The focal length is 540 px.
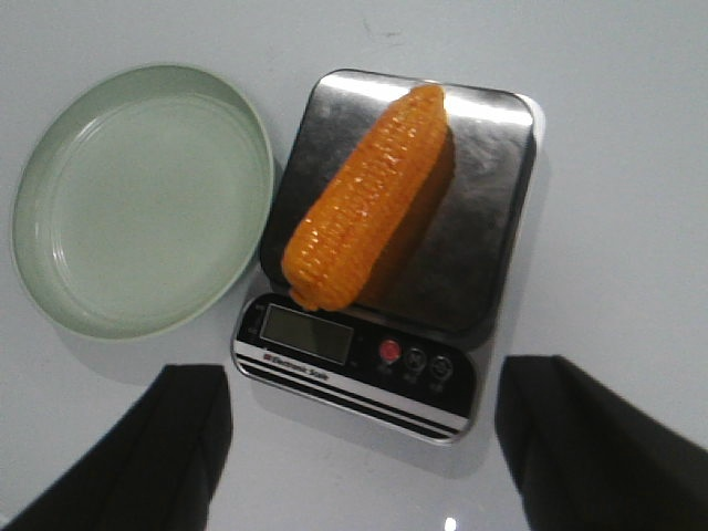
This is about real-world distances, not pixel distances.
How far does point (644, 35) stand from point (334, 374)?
0.281 metres

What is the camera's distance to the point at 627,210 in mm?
314

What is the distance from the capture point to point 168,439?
0.087 m

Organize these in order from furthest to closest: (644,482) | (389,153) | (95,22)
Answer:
1. (95,22)
2. (389,153)
3. (644,482)

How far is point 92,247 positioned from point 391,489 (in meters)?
0.258

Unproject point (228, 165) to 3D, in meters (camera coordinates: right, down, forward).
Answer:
(-0.085, -0.061, 0.379)

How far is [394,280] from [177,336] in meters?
0.156

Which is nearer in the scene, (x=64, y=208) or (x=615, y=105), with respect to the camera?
(x=615, y=105)

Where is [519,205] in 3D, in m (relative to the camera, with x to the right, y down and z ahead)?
(0.092, -0.026, 0.297)

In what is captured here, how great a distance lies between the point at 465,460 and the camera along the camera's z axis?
11.77 inches

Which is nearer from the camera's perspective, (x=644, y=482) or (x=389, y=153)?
(x=644, y=482)

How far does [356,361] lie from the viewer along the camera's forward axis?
30.5 centimetres

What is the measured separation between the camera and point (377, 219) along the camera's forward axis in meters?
0.274

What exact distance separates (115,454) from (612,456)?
74 mm

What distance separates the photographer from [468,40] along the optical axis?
0.370 m

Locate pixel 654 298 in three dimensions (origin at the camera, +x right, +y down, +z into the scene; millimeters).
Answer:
(165, 25, 298)

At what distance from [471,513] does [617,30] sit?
303mm

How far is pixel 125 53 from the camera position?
44.2cm

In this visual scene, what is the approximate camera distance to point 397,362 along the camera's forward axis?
29.9 cm

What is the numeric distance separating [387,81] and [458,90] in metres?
0.043

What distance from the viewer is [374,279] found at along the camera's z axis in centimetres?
30.1

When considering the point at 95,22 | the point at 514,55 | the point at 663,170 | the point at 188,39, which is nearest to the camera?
the point at 663,170

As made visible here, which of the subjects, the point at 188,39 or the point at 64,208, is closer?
the point at 64,208
